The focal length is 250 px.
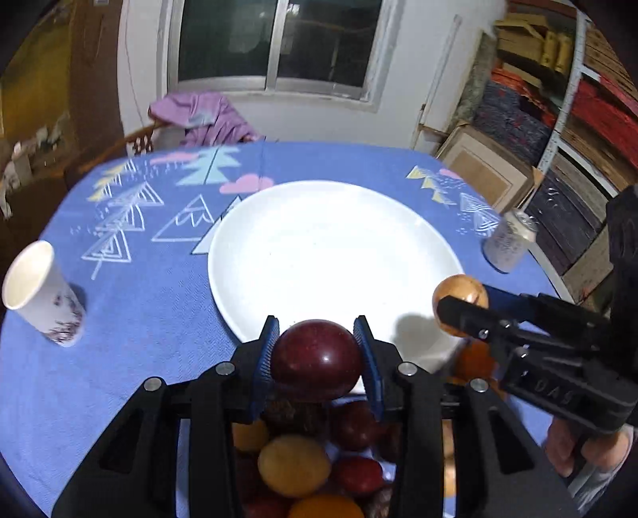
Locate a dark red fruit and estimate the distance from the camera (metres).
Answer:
[317, 361], 0.086 metres

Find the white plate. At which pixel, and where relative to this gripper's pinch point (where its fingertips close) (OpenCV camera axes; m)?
(331,243), offset (0.018, -0.056, 0.144)

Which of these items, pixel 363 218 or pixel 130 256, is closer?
pixel 130 256

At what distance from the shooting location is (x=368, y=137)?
49.47 inches

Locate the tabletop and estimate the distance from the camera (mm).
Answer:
[152, 303], 192 mm

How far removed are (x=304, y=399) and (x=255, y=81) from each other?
1389mm

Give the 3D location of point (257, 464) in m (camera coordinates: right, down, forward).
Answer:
(-0.035, 0.121, 0.107)

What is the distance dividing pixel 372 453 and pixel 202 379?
0.488 ft

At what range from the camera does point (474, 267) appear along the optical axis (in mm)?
304

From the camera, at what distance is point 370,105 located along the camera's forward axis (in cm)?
114.7

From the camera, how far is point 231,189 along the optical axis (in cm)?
32.2

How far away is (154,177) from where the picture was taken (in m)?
0.325

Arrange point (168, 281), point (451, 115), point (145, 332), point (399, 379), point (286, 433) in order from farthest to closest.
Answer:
point (451, 115) > point (168, 281) > point (145, 332) > point (286, 433) > point (399, 379)

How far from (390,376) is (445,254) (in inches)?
8.93

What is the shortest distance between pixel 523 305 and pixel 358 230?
0.208m

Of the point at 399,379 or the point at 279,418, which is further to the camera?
the point at 279,418

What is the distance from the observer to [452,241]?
0.333m

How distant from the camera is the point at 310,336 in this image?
3.57 inches

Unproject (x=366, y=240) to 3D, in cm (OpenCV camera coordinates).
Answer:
(6.1, -2.7, 28.7)

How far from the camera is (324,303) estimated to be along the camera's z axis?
21.9 centimetres
